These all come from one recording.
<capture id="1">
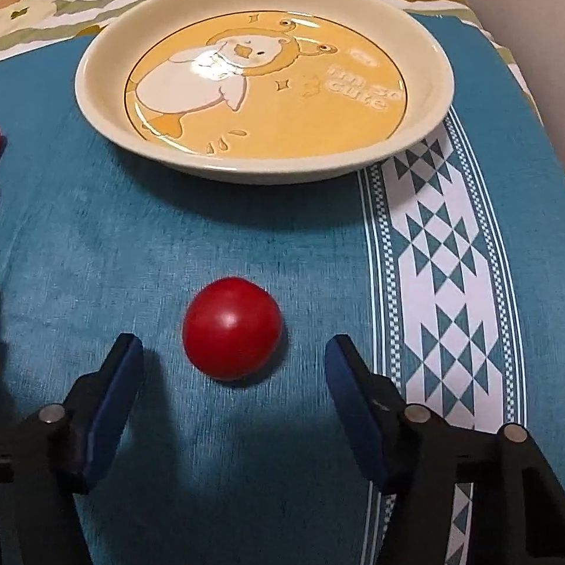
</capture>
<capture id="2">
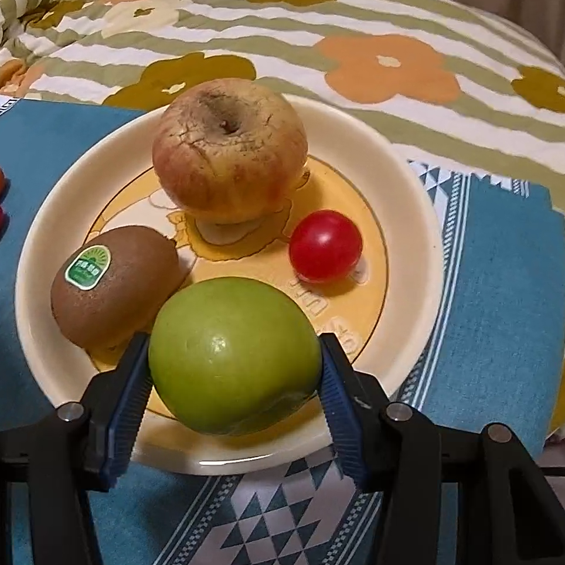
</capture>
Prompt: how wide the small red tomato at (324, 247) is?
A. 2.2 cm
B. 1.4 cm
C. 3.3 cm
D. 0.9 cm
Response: C

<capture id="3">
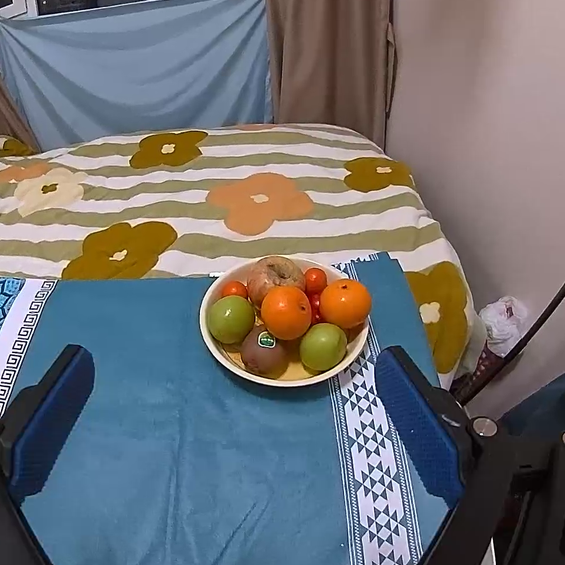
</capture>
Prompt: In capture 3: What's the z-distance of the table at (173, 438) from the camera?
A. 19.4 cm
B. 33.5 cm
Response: B

